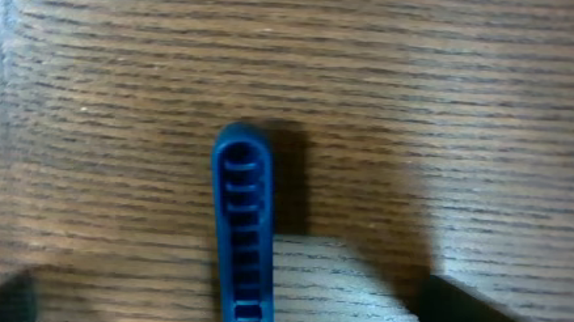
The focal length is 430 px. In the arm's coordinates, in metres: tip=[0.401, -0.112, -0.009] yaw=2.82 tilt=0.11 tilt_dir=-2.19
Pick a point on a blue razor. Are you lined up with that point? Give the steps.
Blue razor: at (244, 210)
Going straight down, the gripper lands at: (236, 291)
Offset right in the image: about 0.001 m
Offset up in the image: about 0.026 m
Image right, in the arm's axes = (cos(yaw), sin(yaw)) = (cos(2.82), sin(2.82)) = (-0.949, 0.316)
Image up, in the arm's axes = (-sin(yaw), cos(yaw)) = (-0.316, -0.949)
Move = offset right * image right + offset up * image up = 0.001 * (-0.949, 0.316) + 0.026 * (-0.316, -0.949) = (-0.009, -0.024) m
Target = tip + move = (0.401, -0.112) + (-0.009, -0.024) = (0.392, -0.136) m
Distance to move = sqrt((-0.009)^2 + (-0.024)^2) = 0.026 m
Lined up (within 0.02 m)? 0.026 >= 0.02, so no
